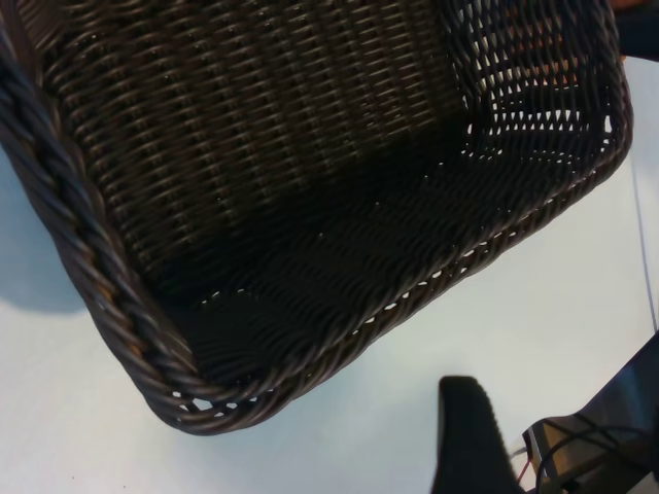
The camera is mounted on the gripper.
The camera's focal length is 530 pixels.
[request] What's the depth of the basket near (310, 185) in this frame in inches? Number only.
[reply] 10.9
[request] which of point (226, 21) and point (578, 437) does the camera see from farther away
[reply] point (578, 437)
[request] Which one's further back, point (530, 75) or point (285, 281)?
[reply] point (530, 75)
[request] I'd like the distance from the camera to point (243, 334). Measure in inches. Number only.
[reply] 8.2
